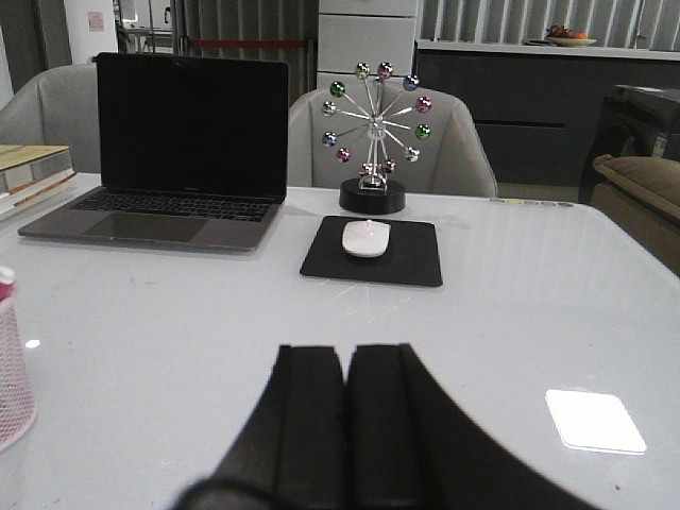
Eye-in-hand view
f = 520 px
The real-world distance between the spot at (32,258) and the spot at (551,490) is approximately 65.3 cm.
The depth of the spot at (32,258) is 60.5 cm.
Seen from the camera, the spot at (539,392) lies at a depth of 42.2 cm.
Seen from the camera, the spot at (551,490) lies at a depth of 7.2 cm.
